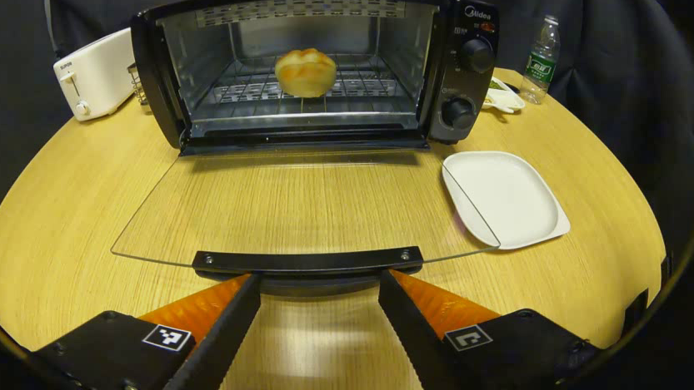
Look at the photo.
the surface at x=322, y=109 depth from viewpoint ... 11.2 in
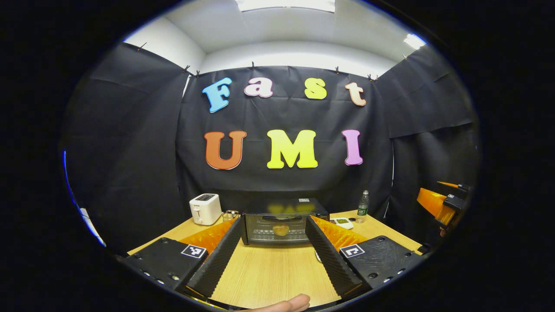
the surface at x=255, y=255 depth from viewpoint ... 15.6 in
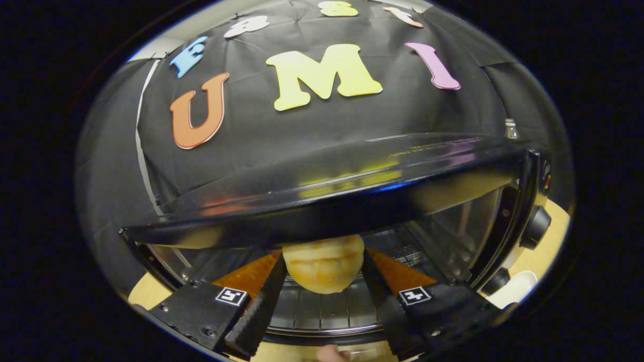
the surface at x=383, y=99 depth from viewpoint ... 17.9 in
